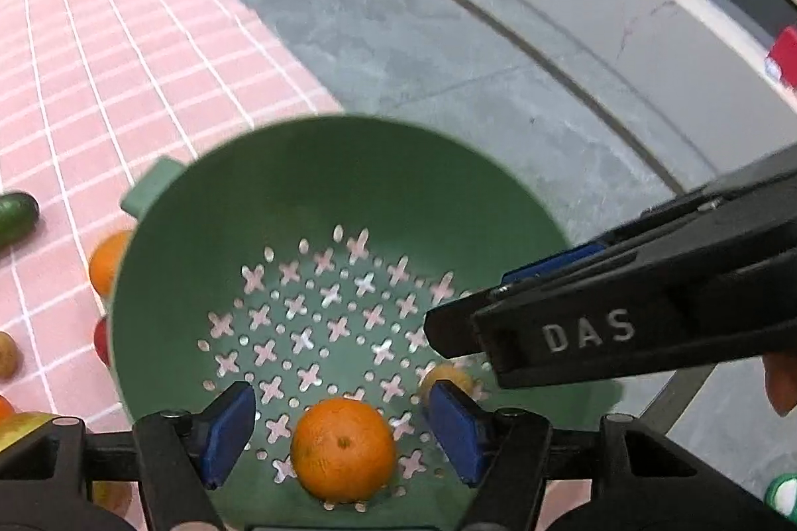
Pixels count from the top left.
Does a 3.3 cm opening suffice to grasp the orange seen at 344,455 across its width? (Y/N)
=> N
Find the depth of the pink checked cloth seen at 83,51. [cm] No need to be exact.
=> Approx. 38 cm
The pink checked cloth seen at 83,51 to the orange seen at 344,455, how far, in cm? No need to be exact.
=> Approx. 41 cm
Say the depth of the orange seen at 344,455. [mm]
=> Approx. 195 mm
